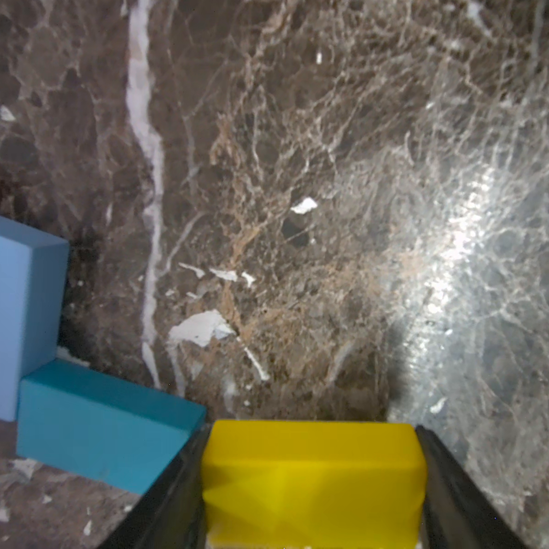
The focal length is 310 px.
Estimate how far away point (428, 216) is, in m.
0.097
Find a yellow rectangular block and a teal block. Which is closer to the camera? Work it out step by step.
Yellow rectangular block: at (314, 474), depth ≈ 8.0 cm
Teal block: at (101, 427), depth ≈ 10.4 cm
Compare the depths: 8.0 < 10.4
Closer: yellow rectangular block
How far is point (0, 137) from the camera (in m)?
0.102
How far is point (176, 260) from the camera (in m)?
0.106
